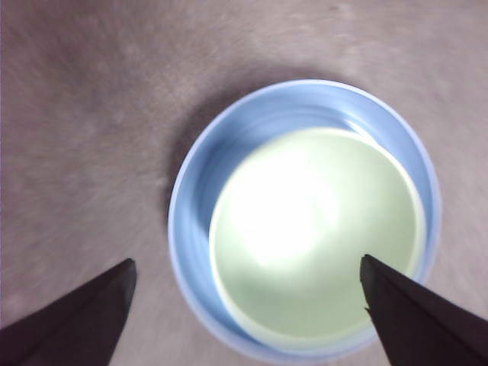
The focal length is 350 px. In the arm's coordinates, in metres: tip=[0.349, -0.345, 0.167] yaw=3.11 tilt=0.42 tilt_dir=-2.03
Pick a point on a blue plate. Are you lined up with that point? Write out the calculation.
Blue plate: at (285, 107)
Spot straight below the gripper: (223, 234)
Error right in the image ≈ 0.048 m
Error up in the image ≈ 0.089 m
Image right, in the arm's axes = (cos(yaw), sin(yaw)) = (cos(3.11), sin(3.11)) = (-1.000, 0.032)
Image up, in the arm's axes = (-sin(yaw), cos(yaw)) = (-0.032, -1.000)
Move = error right × image right + error up × image up = 0.048 × (-1.000, 0.032) + 0.089 × (-0.032, -1.000) = (-0.051, -0.087) m
Target = tip + move = (0.349, -0.345) + (-0.051, -0.087) = (0.298, -0.432) m
Length of the move = √((-0.051)² + (-0.087)²) = 0.101 m
Lined up (within 0.02 m)? 0.101 ≥ 0.02, so no
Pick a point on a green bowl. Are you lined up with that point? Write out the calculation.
Green bowl: at (319, 198)
Spot straight below the gripper: (223, 234)
Error right in the image ≈ 0.076 m
Error up in the image ≈ 0.021 m
Image right, in the arm's axes = (cos(yaw), sin(yaw)) = (cos(3.11), sin(3.11)) = (-1.000, 0.032)
Image up, in the arm's axes = (-sin(yaw), cos(yaw)) = (-0.032, -1.000)
Move = error right × image right + error up × image up = 0.076 × (-1.000, 0.032) + 0.021 × (-0.032, -1.000) = (-0.077, -0.019) m
Target = tip + move = (0.349, -0.345) + (-0.077, -0.019) = (0.272, -0.364) m
Length of the move = √((-0.077)² + (-0.019)²) = 0.079 m
Lined up (within 0.02 m)? 0.079 ≥ 0.02, so no
